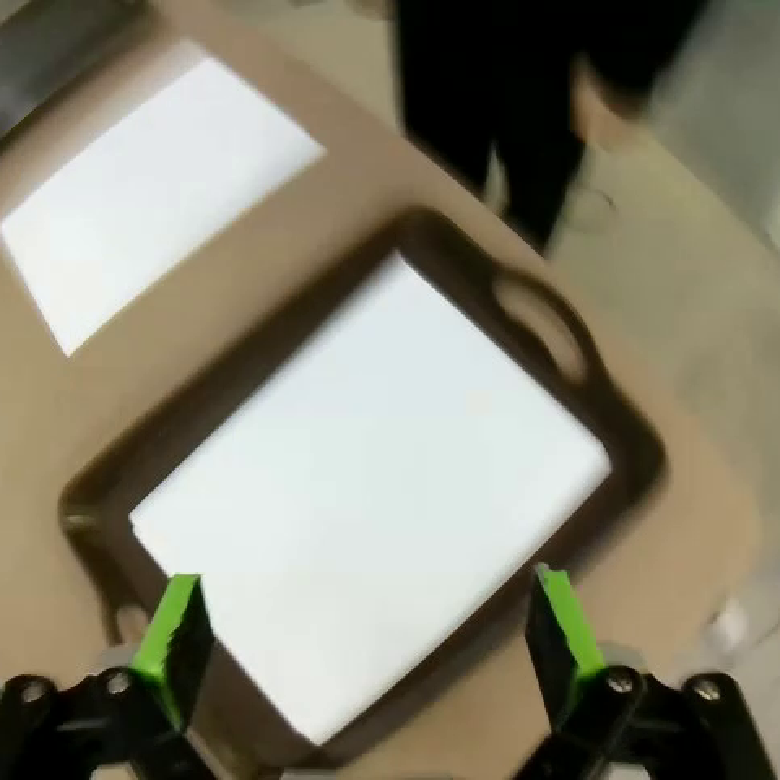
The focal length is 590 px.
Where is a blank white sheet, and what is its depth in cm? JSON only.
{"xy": [397, 472], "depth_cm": 43.3}
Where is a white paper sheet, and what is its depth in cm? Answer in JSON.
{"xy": [169, 177], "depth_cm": 51.9}
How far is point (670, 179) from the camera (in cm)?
142.7
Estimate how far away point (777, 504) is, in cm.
118.8
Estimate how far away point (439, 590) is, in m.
0.41
